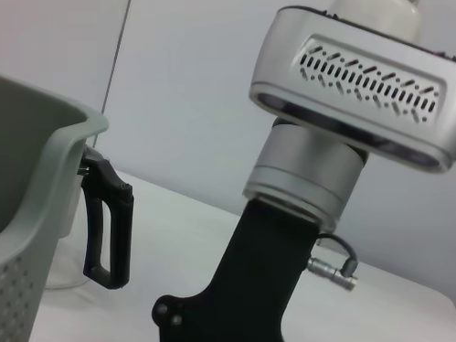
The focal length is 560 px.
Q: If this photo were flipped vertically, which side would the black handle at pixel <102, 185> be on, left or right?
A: Left.
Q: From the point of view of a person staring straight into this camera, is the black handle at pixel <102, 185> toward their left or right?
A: Right.
